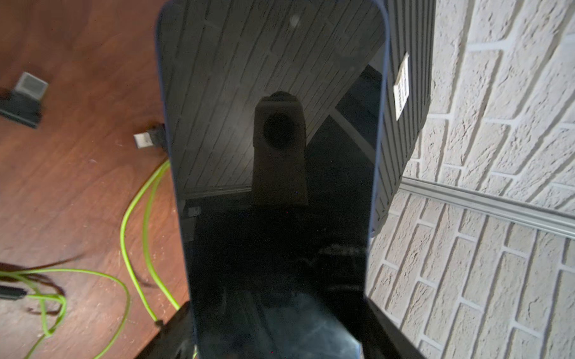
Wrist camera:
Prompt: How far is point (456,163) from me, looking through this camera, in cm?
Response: 54.1

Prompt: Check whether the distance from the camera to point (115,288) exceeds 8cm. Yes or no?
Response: yes

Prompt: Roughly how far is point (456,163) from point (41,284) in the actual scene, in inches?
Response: 27.9

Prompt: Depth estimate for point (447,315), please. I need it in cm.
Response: 52.1

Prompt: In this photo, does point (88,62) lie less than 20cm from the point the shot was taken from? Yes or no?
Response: yes

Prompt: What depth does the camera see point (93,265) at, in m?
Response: 0.129

